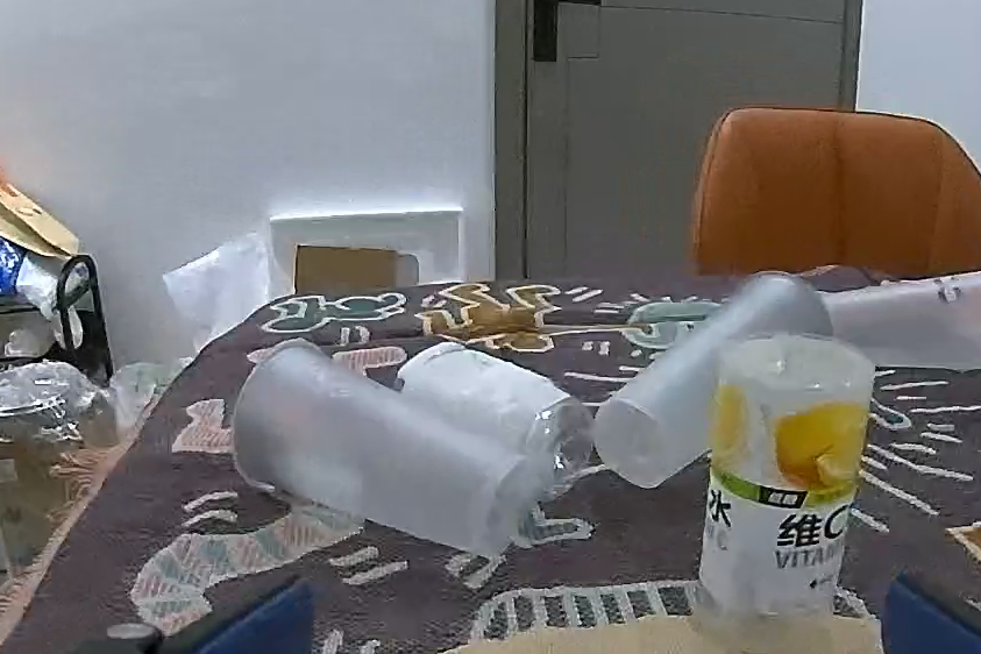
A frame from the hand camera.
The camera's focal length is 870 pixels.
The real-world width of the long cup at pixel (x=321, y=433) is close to seven centimetres.
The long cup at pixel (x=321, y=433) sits forty-two centimetres from the camera.
